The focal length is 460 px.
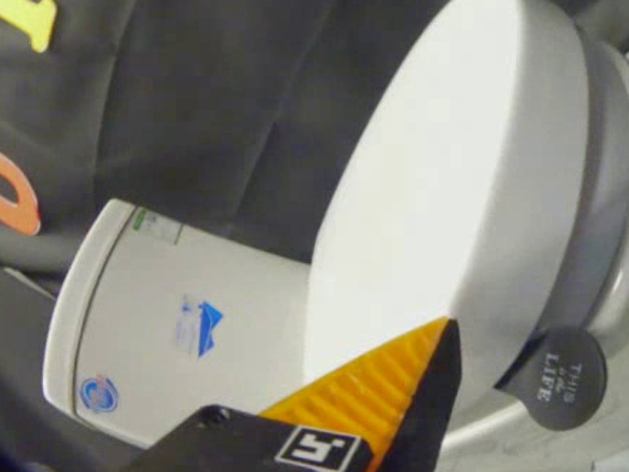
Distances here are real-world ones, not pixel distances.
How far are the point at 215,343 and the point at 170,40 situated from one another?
28.85 inches

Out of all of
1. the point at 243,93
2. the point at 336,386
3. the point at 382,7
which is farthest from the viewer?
the point at 243,93

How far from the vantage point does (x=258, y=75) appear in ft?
3.19

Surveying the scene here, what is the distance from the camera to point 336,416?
0.343ft

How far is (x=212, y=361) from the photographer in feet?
1.70

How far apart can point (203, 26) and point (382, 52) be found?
421mm

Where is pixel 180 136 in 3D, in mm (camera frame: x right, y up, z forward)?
(-344, 236, 1068)

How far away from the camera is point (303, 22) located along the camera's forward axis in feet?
2.93

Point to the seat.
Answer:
(606, 192)

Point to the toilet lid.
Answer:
(451, 192)

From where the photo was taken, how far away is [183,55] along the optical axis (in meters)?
0.94

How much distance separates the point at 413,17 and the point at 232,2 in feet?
1.36

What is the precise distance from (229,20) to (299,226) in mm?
613

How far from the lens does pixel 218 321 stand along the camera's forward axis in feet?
1.84

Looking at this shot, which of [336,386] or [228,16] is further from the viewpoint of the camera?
[228,16]

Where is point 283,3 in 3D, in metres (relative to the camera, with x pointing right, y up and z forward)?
(-0.113, 0.528, 0.868)

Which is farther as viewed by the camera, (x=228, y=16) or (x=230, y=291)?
(x=228, y=16)

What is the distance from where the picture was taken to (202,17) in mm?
884

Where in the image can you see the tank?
(162, 328)

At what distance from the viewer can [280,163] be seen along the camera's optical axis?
1124mm
